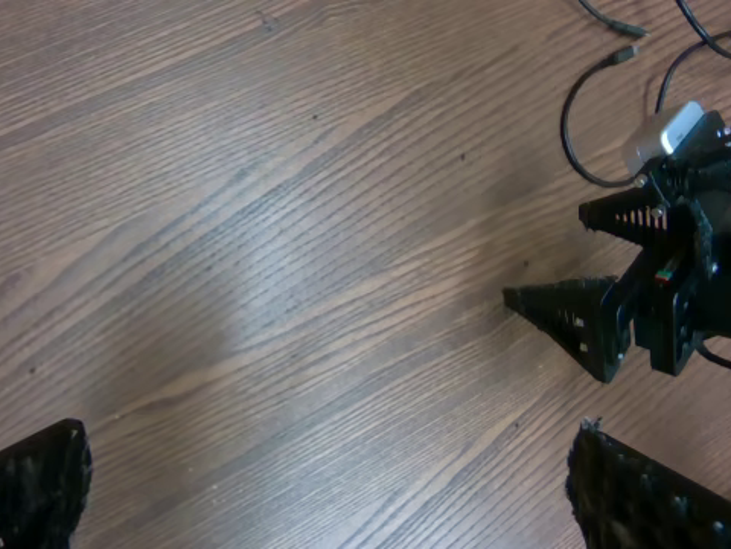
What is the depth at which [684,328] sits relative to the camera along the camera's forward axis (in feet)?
0.917

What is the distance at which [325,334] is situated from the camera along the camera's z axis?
392 mm

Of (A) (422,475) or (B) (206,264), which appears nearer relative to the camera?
(B) (206,264)

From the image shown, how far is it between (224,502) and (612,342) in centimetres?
28.9

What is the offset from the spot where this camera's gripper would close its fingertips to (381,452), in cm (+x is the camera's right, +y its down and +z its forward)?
(1.9, 10.9, 30.5)

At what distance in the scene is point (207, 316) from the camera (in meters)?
0.368

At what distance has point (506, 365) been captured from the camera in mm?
433

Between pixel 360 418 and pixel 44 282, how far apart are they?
25.6 centimetres

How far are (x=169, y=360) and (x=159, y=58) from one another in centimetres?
22.8

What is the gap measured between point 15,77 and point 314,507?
389 mm

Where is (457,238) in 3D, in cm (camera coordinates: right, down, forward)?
(7.7, -3.0, 42.6)

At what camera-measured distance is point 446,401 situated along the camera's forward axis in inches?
16.42

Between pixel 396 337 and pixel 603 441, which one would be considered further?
pixel 396 337

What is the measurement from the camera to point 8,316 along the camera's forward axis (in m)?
0.331

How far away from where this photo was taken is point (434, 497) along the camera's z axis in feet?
1.347

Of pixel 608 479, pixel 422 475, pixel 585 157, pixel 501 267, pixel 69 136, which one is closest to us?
pixel 608 479

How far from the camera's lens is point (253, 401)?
374 millimetres

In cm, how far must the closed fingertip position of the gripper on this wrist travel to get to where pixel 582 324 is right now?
24.7

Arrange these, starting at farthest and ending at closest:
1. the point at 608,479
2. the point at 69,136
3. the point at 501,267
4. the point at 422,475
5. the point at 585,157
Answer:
the point at 585,157, the point at 501,267, the point at 422,475, the point at 69,136, the point at 608,479

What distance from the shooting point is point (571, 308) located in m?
0.291

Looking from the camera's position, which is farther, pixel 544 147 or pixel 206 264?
pixel 544 147

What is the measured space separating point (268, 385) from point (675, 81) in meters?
0.480

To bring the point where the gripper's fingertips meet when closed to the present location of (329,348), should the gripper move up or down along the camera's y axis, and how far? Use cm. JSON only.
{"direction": "down", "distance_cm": 2.5}

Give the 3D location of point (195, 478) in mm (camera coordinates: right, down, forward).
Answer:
(-127, 151, 360)

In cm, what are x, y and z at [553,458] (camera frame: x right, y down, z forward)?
(16.4, 16.1, 44.2)

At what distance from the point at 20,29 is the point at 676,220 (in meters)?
0.450

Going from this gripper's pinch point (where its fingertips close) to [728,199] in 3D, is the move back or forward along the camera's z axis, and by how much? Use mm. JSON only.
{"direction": "forward", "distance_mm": 180}
